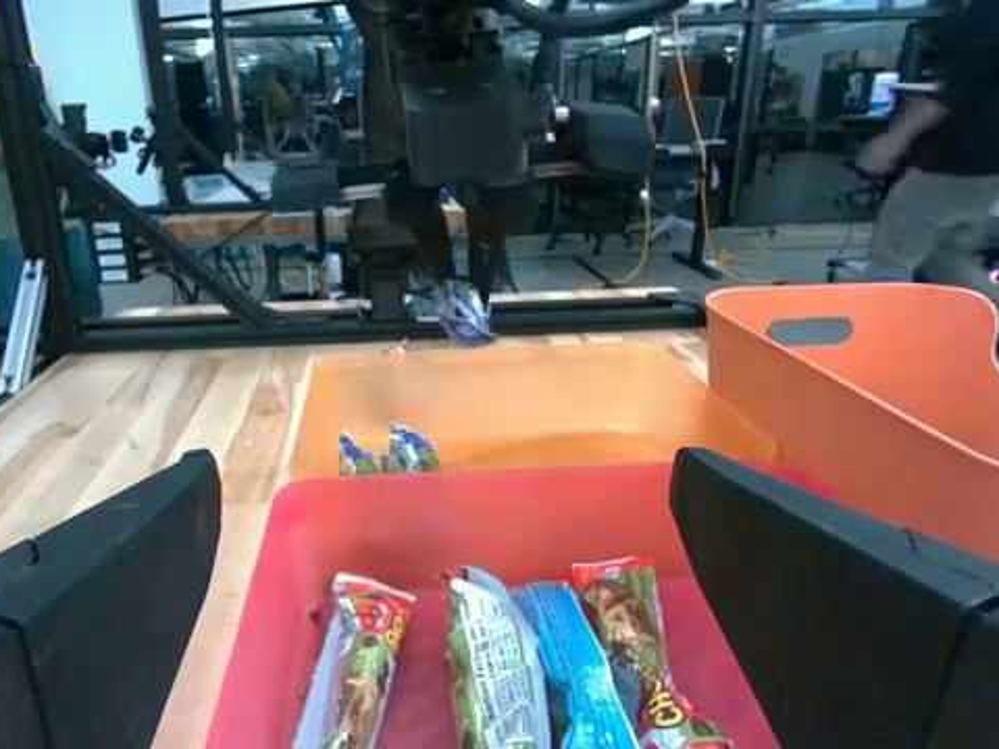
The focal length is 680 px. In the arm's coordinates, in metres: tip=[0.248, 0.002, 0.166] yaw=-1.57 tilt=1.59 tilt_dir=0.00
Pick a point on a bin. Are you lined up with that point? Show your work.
Bin: pixel (977, 485)
Going straight down, the gripper lands: below the picture
Offset right in the picture ≈ 0.183 m
Offset up in the picture ≈ 0.109 m
Picture right, in the arm's axes = (cos(yaw), sin(yaw)) = (cos(-1.57), sin(-1.57)) = (0.001, -1.000)
Picture up, in the arm's axes = (-sin(yaw), cos(yaw)) = (1.000, 0.001)
Move = offset right * picture right + offset up * picture up = 0.183 * (0.001, -1.000) + 0.109 * (1.000, 0.001) = (0.109, -0.183) m
Goal = tip + move = (0.248, 0.002) + (0.109, -0.183) = (0.357, -0.181) m
Distance to move = sqrt(0.109^2 + (-0.183)^2) = 0.213 m
Lined up (within 0.02 m)? 0.213 >= 0.02, so no
